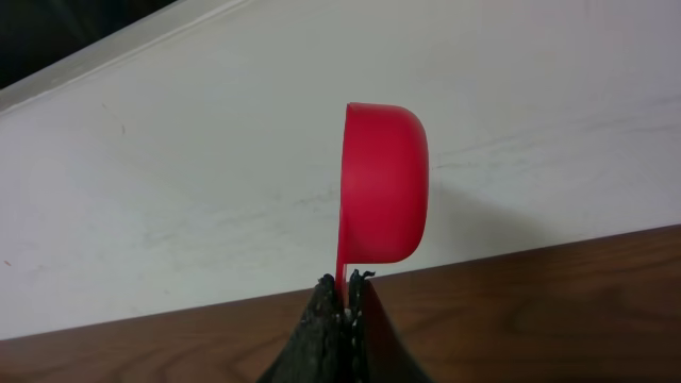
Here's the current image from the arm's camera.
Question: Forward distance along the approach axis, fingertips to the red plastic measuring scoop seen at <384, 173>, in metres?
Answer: The red plastic measuring scoop seen at <384, 173>: 0.015 m.

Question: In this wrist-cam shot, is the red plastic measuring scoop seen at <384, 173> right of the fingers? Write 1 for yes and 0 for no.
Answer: 1

